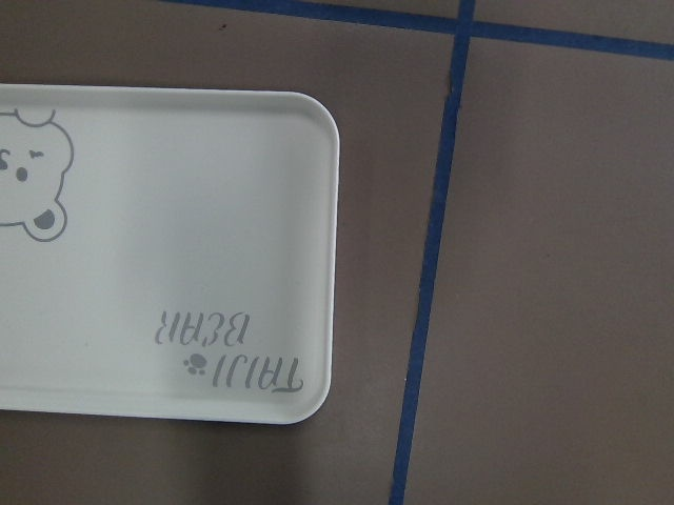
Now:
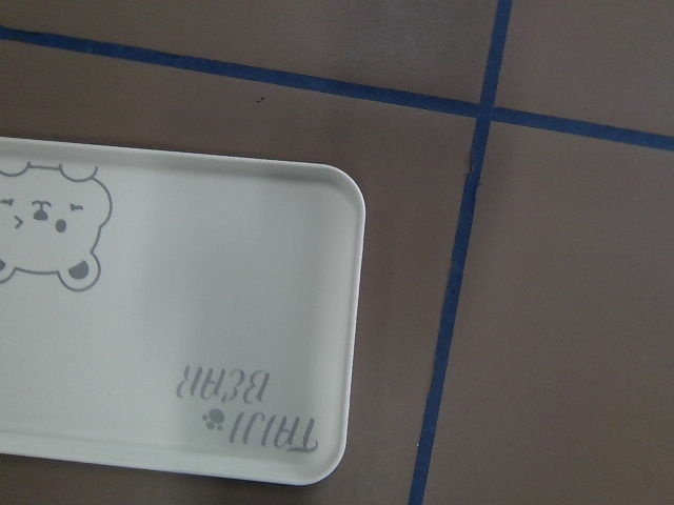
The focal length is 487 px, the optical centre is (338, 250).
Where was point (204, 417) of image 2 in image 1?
[185, 362]
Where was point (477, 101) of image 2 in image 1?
[455, 16]
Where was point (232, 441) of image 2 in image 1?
[215, 384]
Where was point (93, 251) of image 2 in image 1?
[57, 200]
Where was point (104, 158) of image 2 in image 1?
[61, 99]
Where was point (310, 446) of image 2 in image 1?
[295, 386]
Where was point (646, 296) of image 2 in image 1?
[637, 217]
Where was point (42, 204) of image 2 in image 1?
[2, 153]
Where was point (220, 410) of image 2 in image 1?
[201, 355]
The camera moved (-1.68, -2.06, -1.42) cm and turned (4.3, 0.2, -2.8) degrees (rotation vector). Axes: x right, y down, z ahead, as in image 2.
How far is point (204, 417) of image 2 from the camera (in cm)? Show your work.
In image 1: (185, 362)
Lens distortion: small
With the camera's turn undone = (185, 362) rotated by (-4.3, -0.2, 2.8) degrees = (174, 393)
Shift in x = 174 − 204 = -30 px
Pixels from centre = 174 − 338 = -164 px
Depth = (focal length × move right − pixels from centre × move ahead) ÷ shift = (487 × (-1.68) − (-164) × (-1.42)) ÷ (-30) = (-818.16 − 232.88) ÷ (-30) = -1051.04 ÷ (-30) = 35.0 cm
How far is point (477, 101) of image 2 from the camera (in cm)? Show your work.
In image 1: (455, 16)
Lens distortion: small
With the camera's turn undone = (455, 16) rotated by (-4.3, -0.2, 2.8) degrees = (460, 65)
Shift in y = 65 − 101 = -36 px
Pixels from centre = 65 − 250 = -185 px
Depth = (focal length × move down − pixels from centre × move ahead) ÷ shift = (487 × (-2.06) − (-185) × (-1.42)) ÷ (-36) = (-1003.22 − 262.7) ÷ (-36) = -1265.92 ÷ (-36) = 35.2 cm
